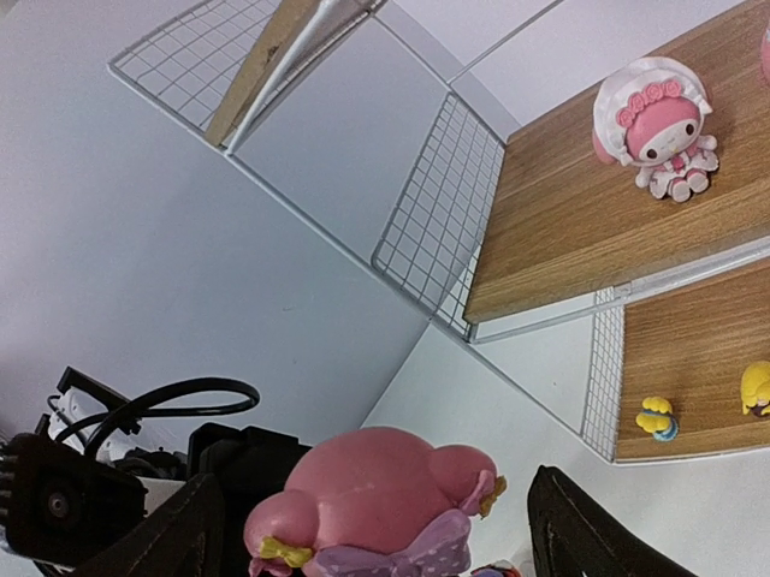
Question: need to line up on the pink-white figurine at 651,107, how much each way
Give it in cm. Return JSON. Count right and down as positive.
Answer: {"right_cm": 10.4, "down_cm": -9.5}

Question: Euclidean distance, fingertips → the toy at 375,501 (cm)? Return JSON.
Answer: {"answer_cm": 2.5}

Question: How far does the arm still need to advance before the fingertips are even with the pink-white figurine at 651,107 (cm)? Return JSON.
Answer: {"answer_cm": 7.7}

